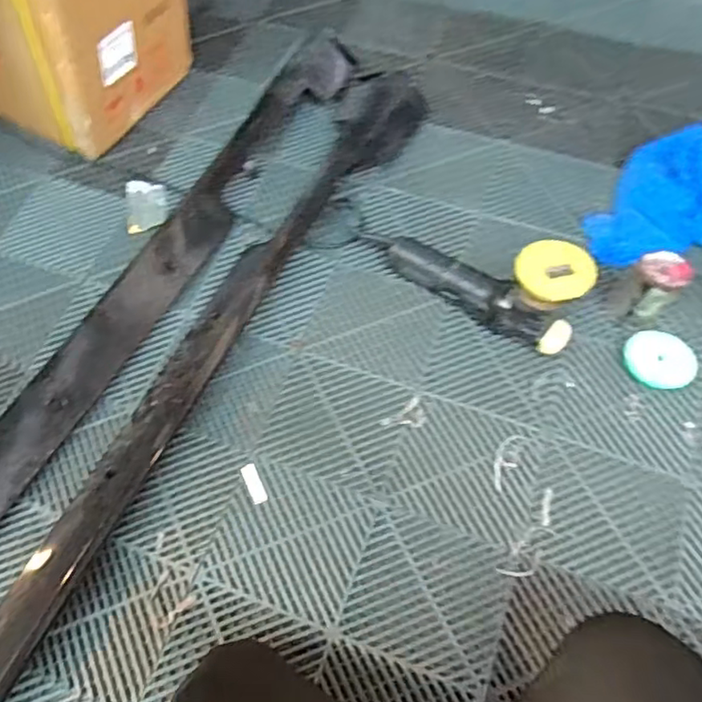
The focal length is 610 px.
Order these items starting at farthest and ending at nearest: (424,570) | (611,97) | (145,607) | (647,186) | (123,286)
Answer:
(611,97), (647,186), (123,286), (424,570), (145,607)

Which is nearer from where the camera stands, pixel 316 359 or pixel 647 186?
pixel 316 359

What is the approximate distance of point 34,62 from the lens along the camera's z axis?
1050 millimetres

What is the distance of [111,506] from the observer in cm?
74.2

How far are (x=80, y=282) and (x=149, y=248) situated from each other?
5.27 inches

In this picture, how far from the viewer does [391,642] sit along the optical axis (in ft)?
2.52

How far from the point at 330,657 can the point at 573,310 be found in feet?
2.26

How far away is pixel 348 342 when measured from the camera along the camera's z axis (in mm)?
1018

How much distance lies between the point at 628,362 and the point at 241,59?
37.97 inches

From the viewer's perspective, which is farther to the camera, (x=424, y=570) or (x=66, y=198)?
(x=66, y=198)

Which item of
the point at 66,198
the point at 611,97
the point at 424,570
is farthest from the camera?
the point at 611,97

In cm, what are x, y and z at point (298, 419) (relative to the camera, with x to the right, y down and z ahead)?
(-8.7, 11.2, 92.5)

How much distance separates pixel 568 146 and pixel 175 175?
0.74 m

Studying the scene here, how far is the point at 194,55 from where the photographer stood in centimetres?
133.9

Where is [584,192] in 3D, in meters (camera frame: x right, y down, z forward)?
(0.388, -0.261, 1.242)

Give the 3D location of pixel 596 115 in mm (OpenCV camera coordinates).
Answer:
(441, -427, 1375)

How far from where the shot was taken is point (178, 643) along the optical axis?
2.365ft

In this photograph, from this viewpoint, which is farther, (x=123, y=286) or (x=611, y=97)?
(x=611, y=97)

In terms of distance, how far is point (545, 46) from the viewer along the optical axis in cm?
152.0

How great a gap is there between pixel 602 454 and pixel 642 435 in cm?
7.4

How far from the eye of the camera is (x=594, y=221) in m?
1.20

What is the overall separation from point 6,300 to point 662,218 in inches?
43.94

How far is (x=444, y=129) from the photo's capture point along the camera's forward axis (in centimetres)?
129.9
